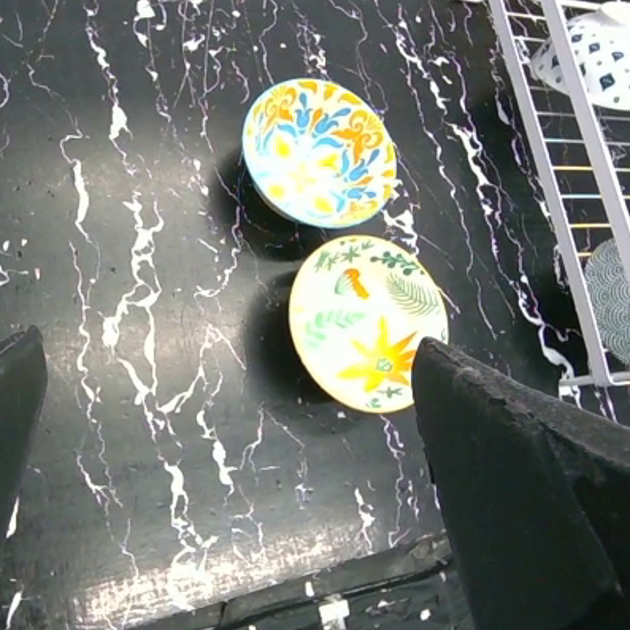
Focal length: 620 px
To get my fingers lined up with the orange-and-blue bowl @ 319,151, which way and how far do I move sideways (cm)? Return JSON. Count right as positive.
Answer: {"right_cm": 6.9}
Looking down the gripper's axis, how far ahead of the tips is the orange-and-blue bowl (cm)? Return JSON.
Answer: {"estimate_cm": 31.5}
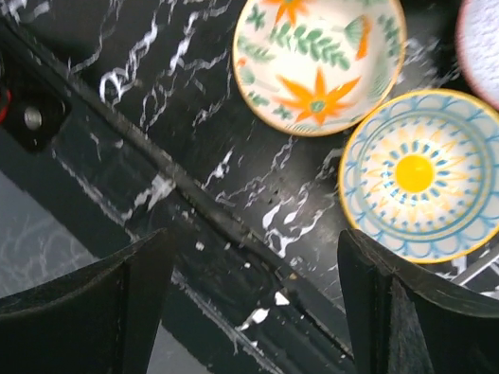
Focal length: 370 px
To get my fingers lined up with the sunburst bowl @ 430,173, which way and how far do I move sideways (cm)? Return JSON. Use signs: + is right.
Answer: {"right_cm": 13.6}
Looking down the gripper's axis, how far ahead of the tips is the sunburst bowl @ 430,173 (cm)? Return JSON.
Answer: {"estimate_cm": 12.1}
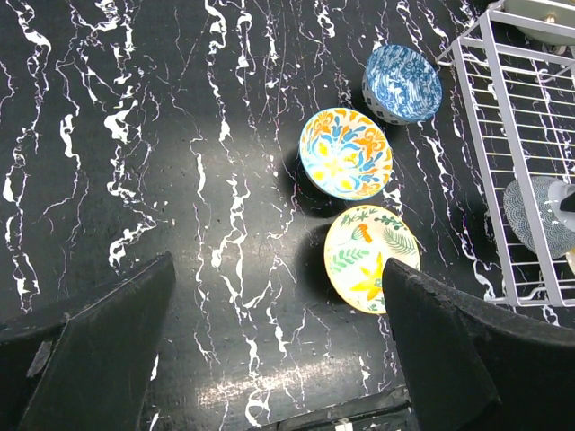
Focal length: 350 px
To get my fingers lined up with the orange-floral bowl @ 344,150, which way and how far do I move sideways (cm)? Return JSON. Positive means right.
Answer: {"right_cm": 8.4}
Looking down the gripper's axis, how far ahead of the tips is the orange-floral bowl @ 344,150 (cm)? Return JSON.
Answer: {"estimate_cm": 29.2}
